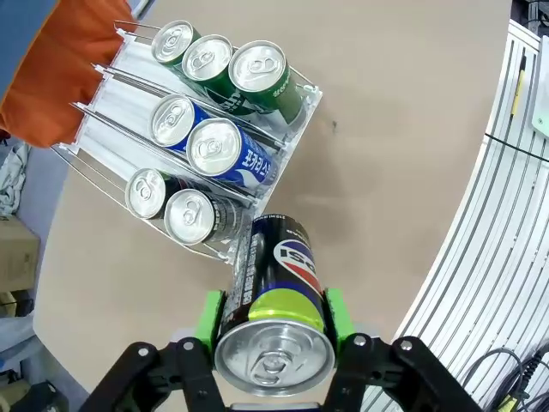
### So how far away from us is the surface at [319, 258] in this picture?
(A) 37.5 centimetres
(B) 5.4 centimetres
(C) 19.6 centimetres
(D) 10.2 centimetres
(A) 37.5 centimetres

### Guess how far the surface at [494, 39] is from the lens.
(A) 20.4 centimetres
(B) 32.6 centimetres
(B) 32.6 centimetres

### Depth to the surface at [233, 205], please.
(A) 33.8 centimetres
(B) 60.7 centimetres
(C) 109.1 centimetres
(A) 33.8 centimetres

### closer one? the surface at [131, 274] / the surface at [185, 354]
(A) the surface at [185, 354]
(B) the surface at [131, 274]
(A) the surface at [185, 354]

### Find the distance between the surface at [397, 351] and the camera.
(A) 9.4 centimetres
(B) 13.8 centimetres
(A) 9.4 centimetres

